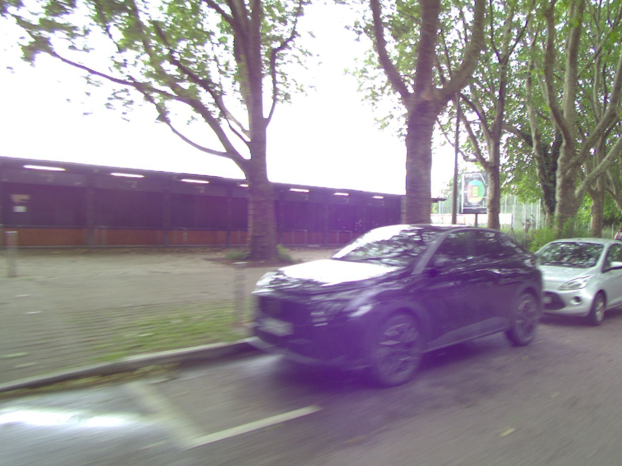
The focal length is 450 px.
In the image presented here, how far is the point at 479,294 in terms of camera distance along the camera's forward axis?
5.34m

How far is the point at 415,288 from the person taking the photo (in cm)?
469

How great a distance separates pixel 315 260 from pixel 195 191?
16.6m

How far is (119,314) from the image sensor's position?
6998 mm

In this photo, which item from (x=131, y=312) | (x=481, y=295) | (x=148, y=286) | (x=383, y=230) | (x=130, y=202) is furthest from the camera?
(x=130, y=202)

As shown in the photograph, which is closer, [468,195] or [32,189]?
[32,189]

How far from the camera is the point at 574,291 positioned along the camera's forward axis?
291 inches

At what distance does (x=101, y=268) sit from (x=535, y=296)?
35.0ft

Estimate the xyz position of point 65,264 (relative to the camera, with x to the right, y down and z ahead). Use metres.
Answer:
(-6.62, 0.83, 12.73)

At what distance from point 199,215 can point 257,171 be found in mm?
8834

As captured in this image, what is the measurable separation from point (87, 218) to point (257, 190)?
8.06 metres

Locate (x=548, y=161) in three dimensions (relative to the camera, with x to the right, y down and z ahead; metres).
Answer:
(15.53, -4.49, 28.33)

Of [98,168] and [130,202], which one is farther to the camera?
[130,202]

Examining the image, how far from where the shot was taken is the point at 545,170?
87.7 feet

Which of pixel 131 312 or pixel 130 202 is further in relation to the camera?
pixel 130 202

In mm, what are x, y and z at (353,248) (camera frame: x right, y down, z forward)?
(580, 206, 5964)

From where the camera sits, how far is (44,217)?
19.2 meters

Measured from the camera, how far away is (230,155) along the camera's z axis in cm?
1476

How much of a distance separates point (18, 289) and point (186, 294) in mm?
3088

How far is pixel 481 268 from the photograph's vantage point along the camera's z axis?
5388mm

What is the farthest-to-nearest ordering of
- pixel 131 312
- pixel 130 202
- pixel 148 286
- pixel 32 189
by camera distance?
pixel 130 202
pixel 32 189
pixel 148 286
pixel 131 312

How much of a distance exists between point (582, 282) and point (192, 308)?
22.1ft

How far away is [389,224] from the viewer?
20.4ft
